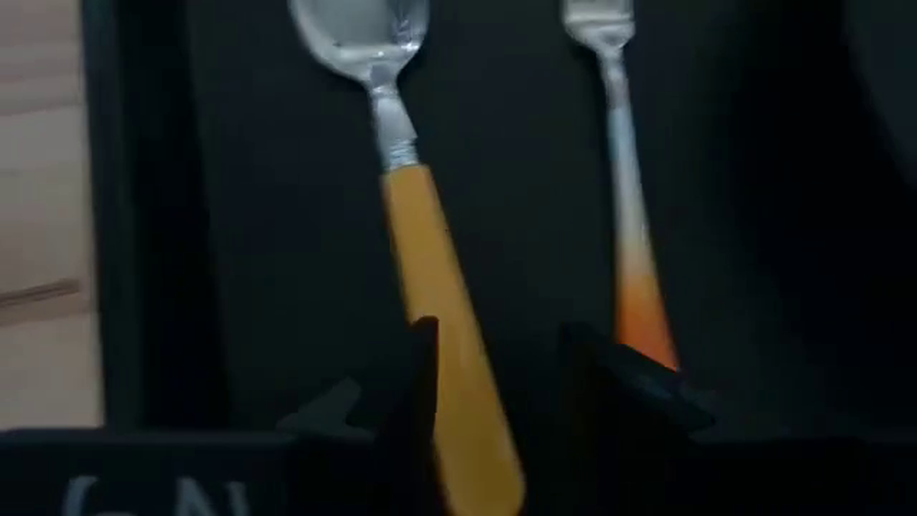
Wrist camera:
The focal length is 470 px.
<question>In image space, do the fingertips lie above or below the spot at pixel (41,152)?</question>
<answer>Below.</answer>
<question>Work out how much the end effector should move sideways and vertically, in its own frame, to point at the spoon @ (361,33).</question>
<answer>0.044 m to the left, 0.074 m up.</answer>
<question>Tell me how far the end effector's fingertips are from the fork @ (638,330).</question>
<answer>0.045 m.</answer>
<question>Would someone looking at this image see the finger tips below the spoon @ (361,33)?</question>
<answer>Yes.</answer>
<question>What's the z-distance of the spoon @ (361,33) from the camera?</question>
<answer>0.154 m.</answer>
